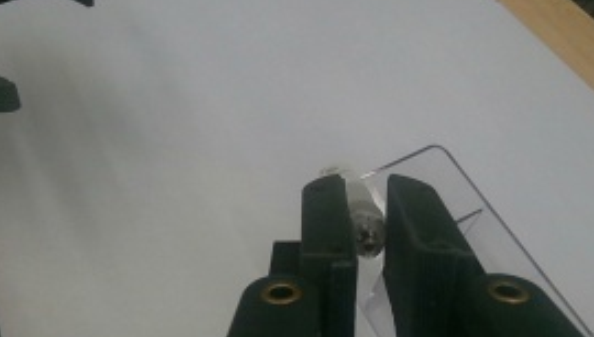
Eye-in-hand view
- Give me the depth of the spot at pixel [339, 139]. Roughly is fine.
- 39 centimetres
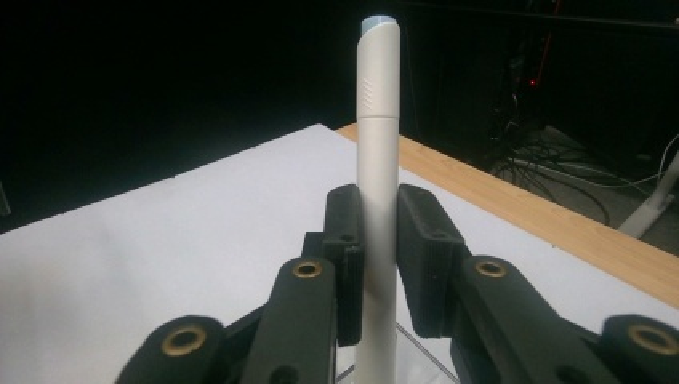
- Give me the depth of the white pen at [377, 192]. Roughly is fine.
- 9 centimetres
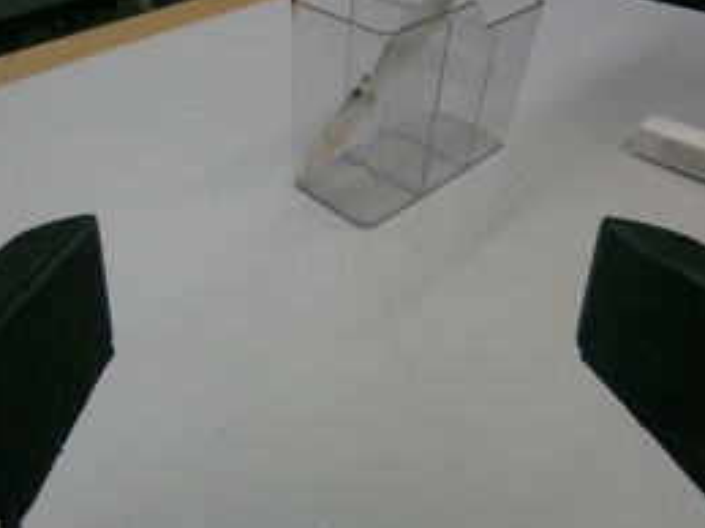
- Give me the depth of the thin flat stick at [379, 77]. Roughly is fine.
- 26 centimetres
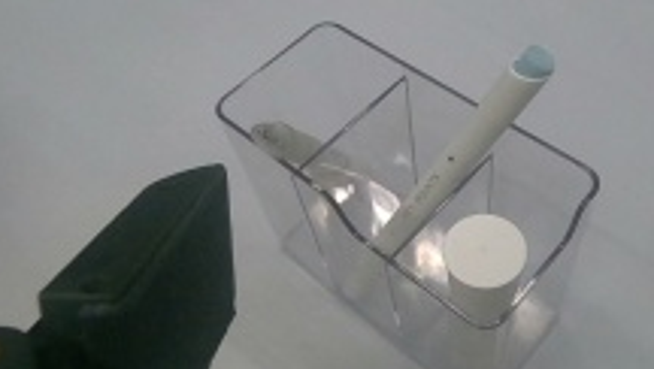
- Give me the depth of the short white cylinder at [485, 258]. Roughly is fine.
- 20 centimetres
